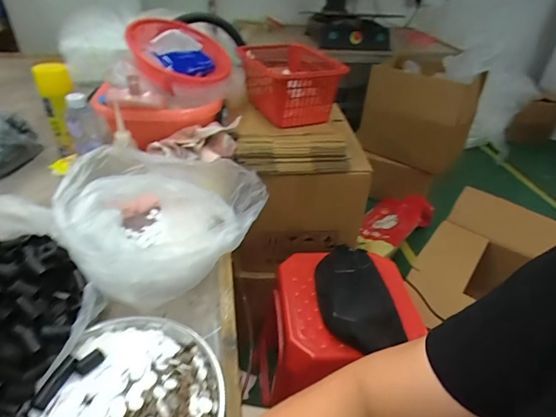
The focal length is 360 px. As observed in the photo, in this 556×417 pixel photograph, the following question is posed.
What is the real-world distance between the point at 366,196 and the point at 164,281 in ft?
2.03

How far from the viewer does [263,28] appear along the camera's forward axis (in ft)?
6.88

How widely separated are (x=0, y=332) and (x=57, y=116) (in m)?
0.54

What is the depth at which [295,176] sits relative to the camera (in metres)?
0.82

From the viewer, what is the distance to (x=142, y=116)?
2.479 feet

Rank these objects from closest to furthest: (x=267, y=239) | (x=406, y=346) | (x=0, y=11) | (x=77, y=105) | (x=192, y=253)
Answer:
1. (x=406, y=346)
2. (x=192, y=253)
3. (x=77, y=105)
4. (x=267, y=239)
5. (x=0, y=11)

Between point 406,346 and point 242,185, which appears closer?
point 406,346

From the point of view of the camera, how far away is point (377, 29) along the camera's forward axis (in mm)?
1598

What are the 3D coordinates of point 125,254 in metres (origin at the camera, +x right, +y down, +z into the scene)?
(-0.195, 0.059, 0.463)

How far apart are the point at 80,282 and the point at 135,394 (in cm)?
17.6

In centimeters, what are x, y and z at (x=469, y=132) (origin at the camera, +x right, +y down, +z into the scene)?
(108.5, -43.2, 205.3)

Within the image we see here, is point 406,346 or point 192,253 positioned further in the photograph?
point 192,253

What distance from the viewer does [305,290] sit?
31.22 inches

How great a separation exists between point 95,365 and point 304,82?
2.078ft

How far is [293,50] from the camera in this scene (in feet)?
3.02

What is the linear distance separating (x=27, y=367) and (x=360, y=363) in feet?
1.15

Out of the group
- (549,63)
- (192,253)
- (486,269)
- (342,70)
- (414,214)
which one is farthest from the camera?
(549,63)

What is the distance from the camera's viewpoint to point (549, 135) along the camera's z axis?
2214 millimetres

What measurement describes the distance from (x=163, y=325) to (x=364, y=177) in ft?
1.88

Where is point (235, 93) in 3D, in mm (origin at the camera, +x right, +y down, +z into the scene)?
(-106, -287, 904)

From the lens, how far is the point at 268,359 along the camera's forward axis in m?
1.10

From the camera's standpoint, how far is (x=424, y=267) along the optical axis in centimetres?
123.1

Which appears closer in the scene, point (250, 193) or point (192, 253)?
point (192, 253)
